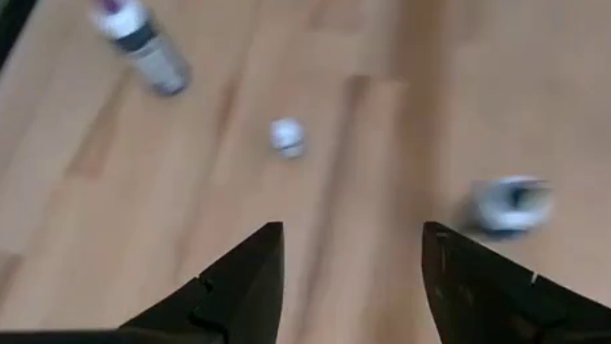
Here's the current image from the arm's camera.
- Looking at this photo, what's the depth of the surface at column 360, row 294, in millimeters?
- 306 mm
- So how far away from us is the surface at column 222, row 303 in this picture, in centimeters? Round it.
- 7 cm
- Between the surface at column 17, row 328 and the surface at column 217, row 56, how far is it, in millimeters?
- 265 mm
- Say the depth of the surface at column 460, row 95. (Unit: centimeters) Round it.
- 35 cm
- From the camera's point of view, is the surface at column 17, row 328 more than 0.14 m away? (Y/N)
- Y
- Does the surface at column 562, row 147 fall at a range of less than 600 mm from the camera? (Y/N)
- Y
